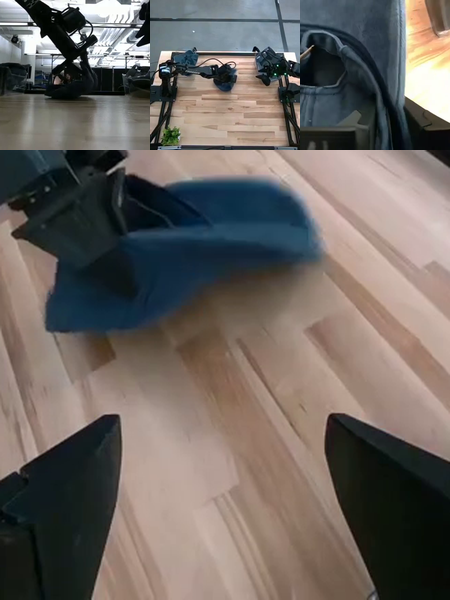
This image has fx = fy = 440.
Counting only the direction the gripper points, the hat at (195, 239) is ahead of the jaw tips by 197mm.
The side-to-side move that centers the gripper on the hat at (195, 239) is 8mm left.
